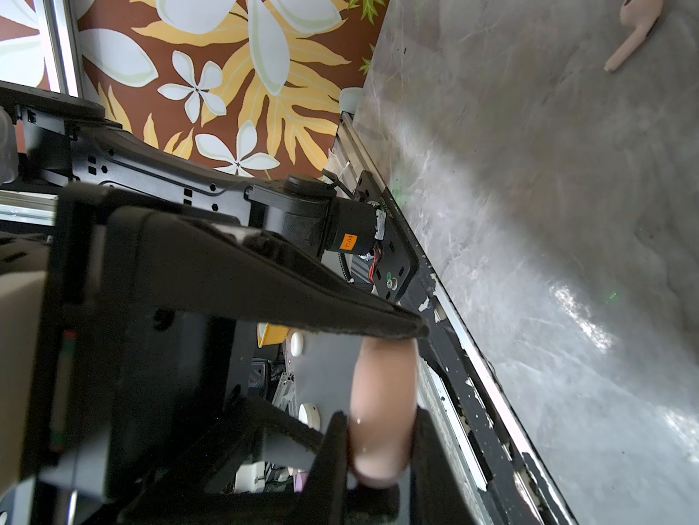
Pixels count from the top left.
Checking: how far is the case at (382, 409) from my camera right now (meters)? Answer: I'd estimate 0.083 meters.
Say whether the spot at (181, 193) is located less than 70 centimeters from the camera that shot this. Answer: Yes
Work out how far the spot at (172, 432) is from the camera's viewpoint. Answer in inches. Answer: It's 4.0 inches away.
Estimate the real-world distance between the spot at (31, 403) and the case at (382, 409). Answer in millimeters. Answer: It's about 91 millimeters.
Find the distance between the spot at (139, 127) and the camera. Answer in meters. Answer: About 0.518 meters from the camera.
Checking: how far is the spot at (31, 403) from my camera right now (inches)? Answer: 3.2 inches or so.
